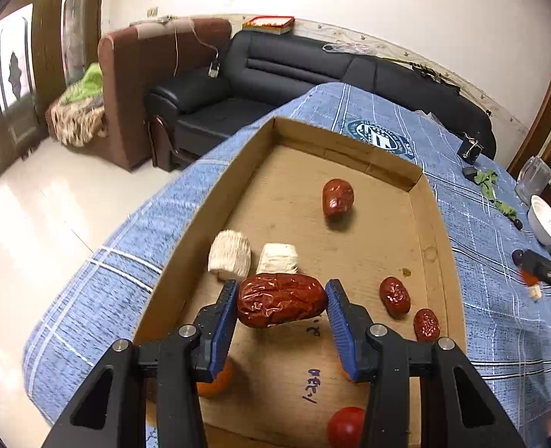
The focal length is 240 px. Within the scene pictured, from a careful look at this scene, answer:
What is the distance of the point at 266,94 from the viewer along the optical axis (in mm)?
1251

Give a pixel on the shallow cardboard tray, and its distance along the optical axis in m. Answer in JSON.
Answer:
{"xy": [432, 234], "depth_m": 0.202}

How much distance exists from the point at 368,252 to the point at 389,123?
0.406 meters

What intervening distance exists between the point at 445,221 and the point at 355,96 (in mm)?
433

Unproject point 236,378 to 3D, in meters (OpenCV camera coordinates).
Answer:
(-0.024, 0.093, 0.118)

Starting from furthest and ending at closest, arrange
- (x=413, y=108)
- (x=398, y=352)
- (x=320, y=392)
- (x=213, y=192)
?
(x=413, y=108) → (x=213, y=192) → (x=320, y=392) → (x=398, y=352)

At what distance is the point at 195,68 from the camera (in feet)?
4.040

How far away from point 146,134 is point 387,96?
145.9 cm

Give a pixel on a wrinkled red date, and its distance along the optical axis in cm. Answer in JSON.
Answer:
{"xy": [281, 301], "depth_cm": 10.1}

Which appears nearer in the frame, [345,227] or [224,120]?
[345,227]

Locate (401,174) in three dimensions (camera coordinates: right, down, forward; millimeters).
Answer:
(158, -63, 261)

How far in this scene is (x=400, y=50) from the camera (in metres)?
1.024

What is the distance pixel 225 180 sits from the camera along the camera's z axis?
0.183 m

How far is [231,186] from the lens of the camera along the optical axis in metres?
0.194

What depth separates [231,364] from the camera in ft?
0.400

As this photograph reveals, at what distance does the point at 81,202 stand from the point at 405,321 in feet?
5.560

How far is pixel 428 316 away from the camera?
145 mm

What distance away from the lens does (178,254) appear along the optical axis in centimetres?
13.3

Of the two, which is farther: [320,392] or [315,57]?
[315,57]
